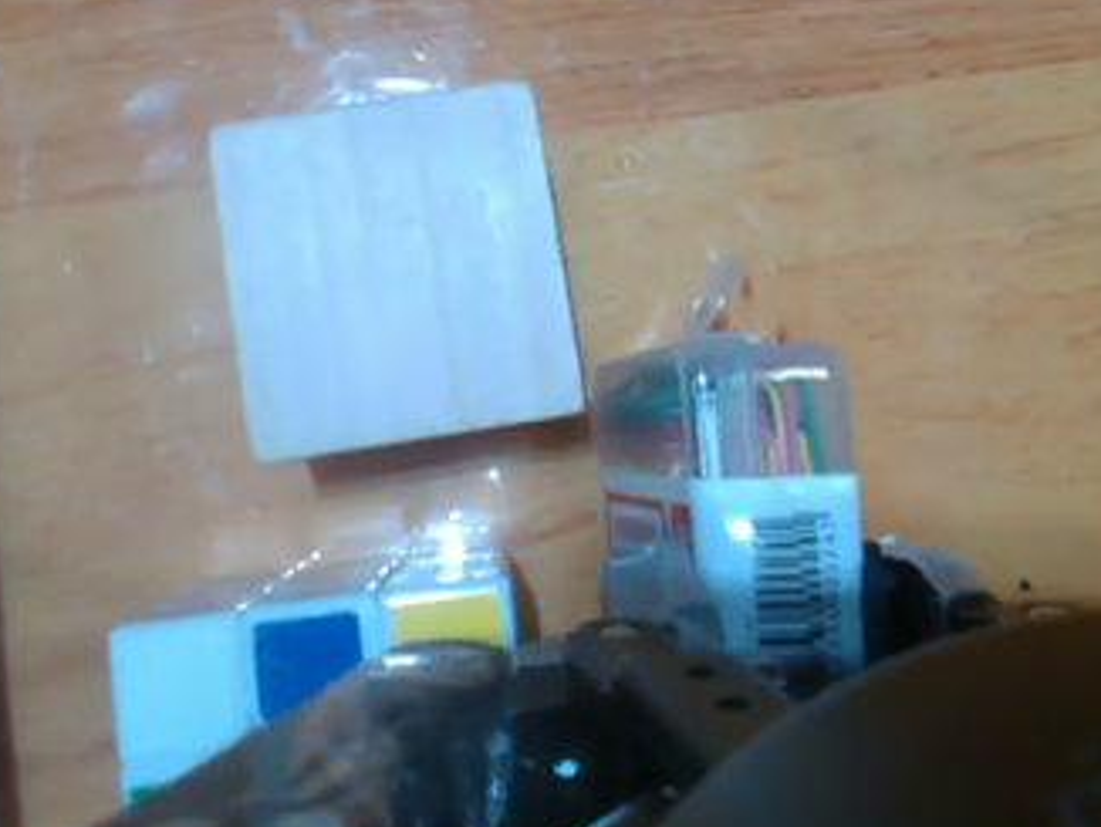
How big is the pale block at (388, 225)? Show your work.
Physical size ≈ 4.8 cm
Endpoints: (370, 107), (420, 437)
Size in the image = √((420 − 370)² + (437 − 107)²) = 334 px
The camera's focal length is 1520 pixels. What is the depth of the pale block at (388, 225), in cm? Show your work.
Distance = focal length × physical size / size in the image = 1520 × 4.8 / 334 = 21.8 cm
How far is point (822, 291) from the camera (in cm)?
27.1
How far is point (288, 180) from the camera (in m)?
0.222
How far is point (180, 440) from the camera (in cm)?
26.6
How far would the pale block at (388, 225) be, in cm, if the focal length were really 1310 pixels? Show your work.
Distance = focal length × physical size / size in the image = 1310 × 4.8 / 334 = 18.8 cm
